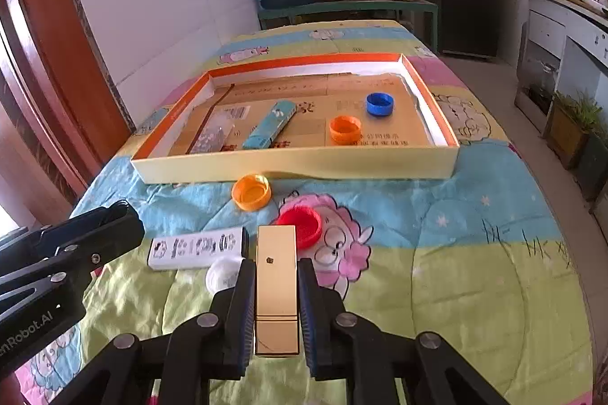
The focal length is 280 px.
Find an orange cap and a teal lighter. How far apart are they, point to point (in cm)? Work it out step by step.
Orange cap: pixel (252, 191), depth ≈ 22.4 cm
Teal lighter: pixel (262, 136), depth ≈ 26.0 cm
Difference across the image ≈ 5.4 cm
Depth difference = 26.0 - 22.4 = 3.6 cm
Total distance = √(difference across the image² + depth difference²) = √(5.4² + 3.6²) = 6.5 cm
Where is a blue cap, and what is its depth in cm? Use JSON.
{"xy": [379, 104], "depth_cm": 27.7}
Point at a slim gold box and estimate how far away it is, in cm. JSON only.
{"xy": [277, 312], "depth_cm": 10.1}
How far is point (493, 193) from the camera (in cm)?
17.6
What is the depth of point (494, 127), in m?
0.231
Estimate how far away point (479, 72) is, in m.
1.438
